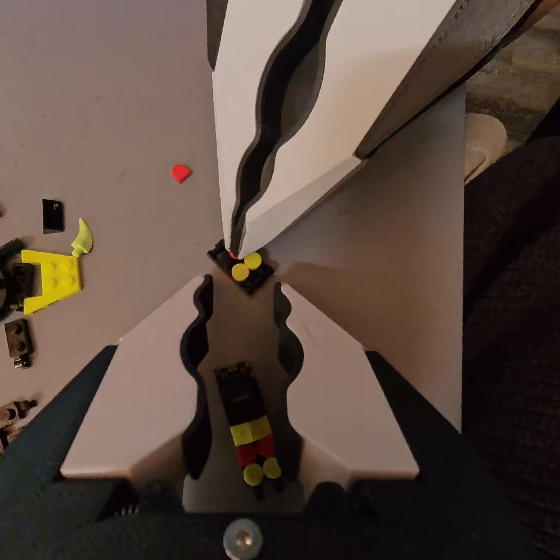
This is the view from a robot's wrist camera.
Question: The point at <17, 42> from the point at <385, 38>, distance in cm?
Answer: 20.9 cm.

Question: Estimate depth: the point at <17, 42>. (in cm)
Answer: 18.7 cm.

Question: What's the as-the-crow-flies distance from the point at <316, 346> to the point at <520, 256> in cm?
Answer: 11.9 cm.

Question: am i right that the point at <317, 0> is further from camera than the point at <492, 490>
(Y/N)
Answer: Y.

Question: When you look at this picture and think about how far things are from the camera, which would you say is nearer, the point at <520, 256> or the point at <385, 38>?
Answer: The point at <385, 38>.

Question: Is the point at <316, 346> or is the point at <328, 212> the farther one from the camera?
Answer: The point at <328, 212>.

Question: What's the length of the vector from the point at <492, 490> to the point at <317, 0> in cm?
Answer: 12.4 cm.

